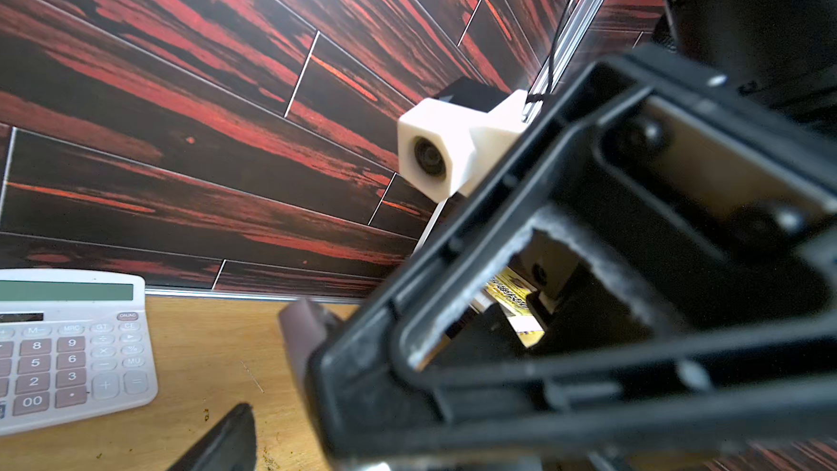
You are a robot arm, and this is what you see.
What's the left-right separation from the fingertips to the white calculator, in centimetres? left: 29.1 centimetres
Tool tip moves 26 centimetres along its heading. Still short of the white calculator afterwards? Reply YES or NO. NO
